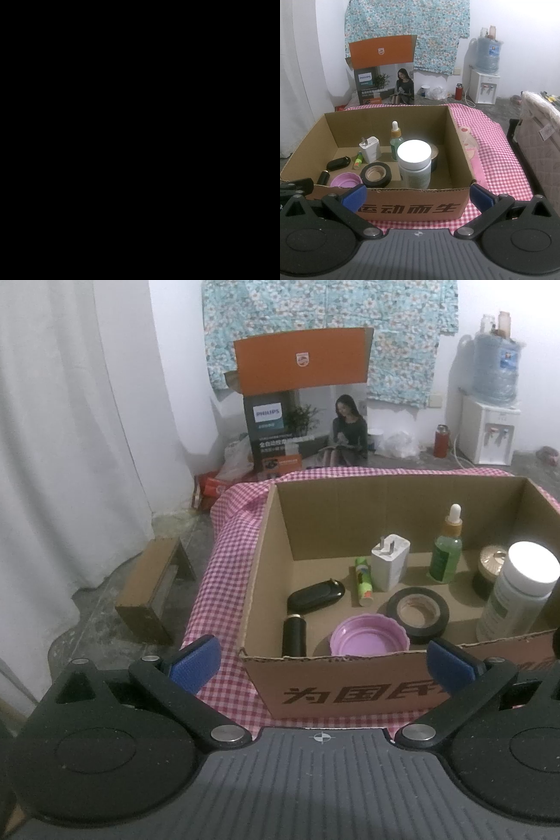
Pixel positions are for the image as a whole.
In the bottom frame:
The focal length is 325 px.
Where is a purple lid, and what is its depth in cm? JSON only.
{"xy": [369, 637], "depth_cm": 31.8}
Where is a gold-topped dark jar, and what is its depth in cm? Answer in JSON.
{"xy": [490, 569], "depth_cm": 32.6}
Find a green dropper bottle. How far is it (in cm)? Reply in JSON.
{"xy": [447, 551], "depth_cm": 34.0}
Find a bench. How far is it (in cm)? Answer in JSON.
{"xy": [144, 582], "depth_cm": 85.7}
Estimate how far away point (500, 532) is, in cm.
39.3
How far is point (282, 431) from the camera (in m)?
1.120
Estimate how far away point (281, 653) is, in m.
0.303
